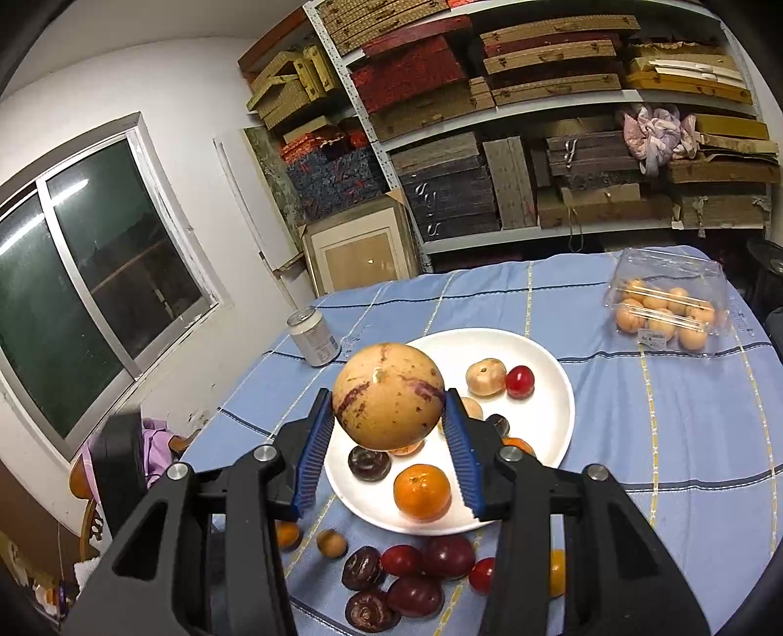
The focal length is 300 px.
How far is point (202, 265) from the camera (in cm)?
124.4
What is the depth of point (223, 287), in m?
1.309
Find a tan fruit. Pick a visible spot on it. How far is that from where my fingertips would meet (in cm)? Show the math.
Where the fingertips would meet: at (389, 405), depth ≈ 12.9 cm
Tan fruit: at (387, 394), depth ≈ 10.2 cm
Ahead = object depth − fingertip depth = 10.2 − 12.9 = -2.7 cm
Right of the fingertips ≈ -0.1 cm
Down from the fingertips ≈ -1.2 cm
Total distance = √(ahead² + right² + down²) = √((-2.7)² + (-0.1)² + (-1.2)²) = 3.0 cm
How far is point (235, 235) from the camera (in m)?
1.335
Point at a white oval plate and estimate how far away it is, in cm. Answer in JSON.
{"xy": [542, 418], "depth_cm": 25.1}
